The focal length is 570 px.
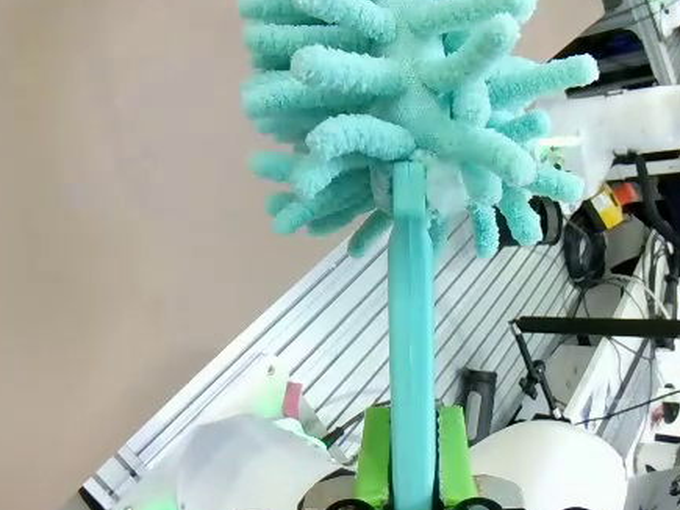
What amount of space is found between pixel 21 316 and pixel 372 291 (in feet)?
1.514

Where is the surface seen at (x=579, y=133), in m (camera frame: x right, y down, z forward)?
(0.416, -0.216, 0.919)

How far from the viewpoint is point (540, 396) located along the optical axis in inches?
34.29

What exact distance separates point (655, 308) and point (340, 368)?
2.624ft

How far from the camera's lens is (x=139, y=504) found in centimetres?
49.4

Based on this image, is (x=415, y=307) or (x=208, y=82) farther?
(x=208, y=82)

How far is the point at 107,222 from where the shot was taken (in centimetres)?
36.8

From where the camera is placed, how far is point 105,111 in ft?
1.203

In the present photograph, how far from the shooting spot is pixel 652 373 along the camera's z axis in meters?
1.071

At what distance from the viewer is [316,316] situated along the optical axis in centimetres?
65.7

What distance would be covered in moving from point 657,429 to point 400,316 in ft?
4.336

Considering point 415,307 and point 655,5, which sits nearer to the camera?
point 415,307

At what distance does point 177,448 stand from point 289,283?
0.713 feet

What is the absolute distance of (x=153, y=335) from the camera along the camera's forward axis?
1.268ft

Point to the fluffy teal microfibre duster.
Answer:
(386, 50)

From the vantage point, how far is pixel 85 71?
356mm

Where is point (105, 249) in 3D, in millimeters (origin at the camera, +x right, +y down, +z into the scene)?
(-160, -5, 366)

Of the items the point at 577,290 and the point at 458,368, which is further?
the point at 577,290
